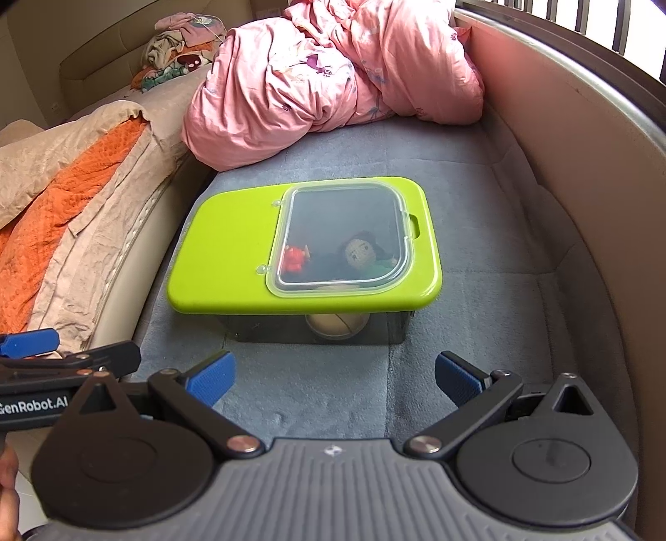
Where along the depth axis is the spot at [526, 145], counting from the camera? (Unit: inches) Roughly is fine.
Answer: 23 inches
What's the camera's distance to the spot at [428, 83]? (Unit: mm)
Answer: 646 millimeters
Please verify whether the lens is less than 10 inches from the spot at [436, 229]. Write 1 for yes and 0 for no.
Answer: 0
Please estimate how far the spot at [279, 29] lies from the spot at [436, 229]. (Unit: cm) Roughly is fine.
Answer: 70 centimeters
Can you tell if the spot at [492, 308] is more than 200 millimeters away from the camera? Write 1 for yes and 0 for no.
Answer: 1
